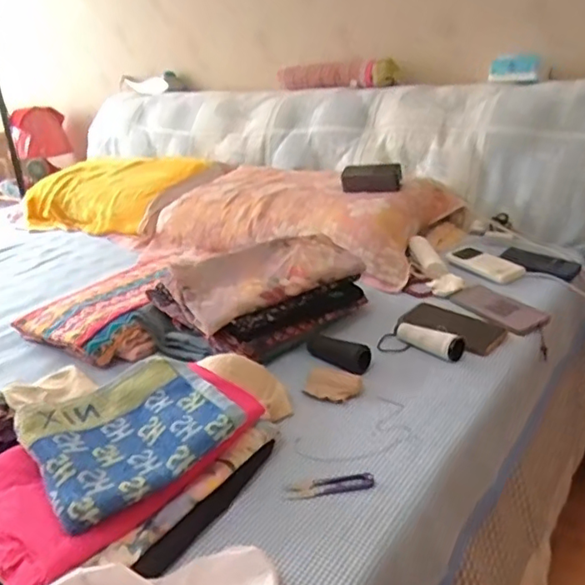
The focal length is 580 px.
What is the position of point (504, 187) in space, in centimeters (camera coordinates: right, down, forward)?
(48.3, -24.0, 131.6)

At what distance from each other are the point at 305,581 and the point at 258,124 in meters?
1.382

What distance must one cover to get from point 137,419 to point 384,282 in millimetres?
583

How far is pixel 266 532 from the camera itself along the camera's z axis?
0.597 m

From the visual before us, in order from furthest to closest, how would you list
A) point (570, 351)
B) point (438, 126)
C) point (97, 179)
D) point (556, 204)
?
point (97, 179)
point (438, 126)
point (556, 204)
point (570, 351)

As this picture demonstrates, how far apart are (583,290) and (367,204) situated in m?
0.440

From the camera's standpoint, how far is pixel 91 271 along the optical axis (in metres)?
1.350

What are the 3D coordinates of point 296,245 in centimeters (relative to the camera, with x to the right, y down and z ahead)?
(0.7, -8.3, 101.6)

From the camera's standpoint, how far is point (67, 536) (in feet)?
1.824

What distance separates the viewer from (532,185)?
1.291 m

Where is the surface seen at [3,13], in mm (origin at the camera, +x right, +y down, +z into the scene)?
(-1088, -1051, 2178)

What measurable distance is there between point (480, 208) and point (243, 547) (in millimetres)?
1033

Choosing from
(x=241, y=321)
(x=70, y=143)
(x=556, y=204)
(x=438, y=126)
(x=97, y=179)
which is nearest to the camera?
(x=241, y=321)

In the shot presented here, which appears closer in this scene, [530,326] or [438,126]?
[530,326]

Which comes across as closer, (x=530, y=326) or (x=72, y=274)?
(x=530, y=326)

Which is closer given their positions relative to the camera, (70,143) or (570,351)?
(570,351)

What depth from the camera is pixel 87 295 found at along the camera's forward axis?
3.552 ft

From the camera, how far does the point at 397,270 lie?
112.0 centimetres

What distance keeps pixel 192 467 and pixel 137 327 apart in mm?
380

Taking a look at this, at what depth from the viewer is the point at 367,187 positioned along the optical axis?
1268mm

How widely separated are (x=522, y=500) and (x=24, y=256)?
1297mm

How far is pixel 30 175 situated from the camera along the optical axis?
7.869 ft

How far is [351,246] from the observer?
3.761 feet
